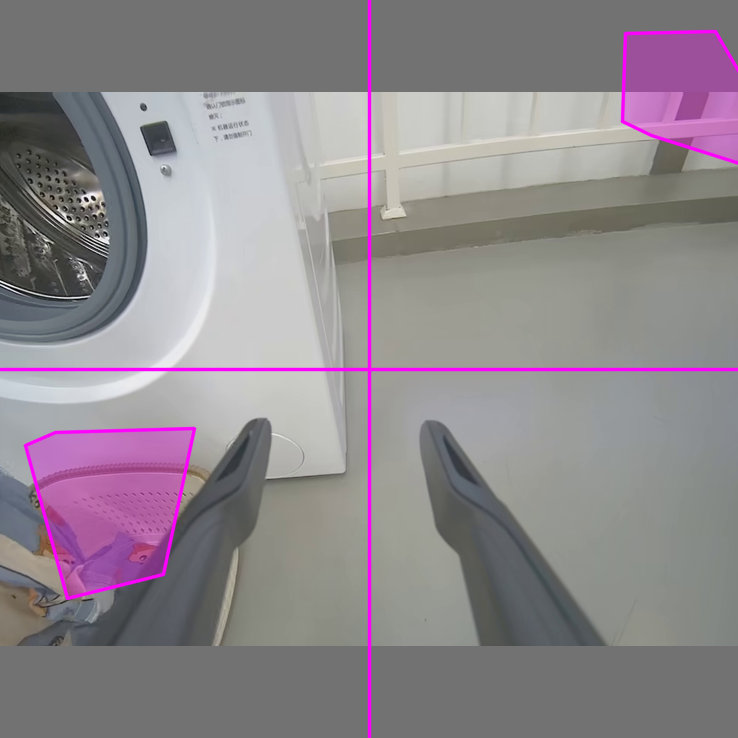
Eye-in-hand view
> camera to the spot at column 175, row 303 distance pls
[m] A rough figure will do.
0.35
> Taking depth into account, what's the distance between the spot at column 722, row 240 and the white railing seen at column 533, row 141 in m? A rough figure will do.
0.52
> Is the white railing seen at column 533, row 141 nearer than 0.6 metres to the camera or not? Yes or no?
no
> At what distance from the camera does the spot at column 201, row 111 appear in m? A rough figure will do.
0.24
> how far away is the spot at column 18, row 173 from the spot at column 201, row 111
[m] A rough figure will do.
0.50
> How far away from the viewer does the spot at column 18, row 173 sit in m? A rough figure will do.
0.50
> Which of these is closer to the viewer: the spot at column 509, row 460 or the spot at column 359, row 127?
spot at column 509, row 460
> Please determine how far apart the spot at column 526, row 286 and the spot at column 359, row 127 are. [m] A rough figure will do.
0.57
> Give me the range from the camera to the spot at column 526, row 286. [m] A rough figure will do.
0.90
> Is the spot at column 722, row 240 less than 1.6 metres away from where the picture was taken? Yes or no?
yes
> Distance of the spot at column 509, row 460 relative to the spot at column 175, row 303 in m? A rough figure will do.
0.48
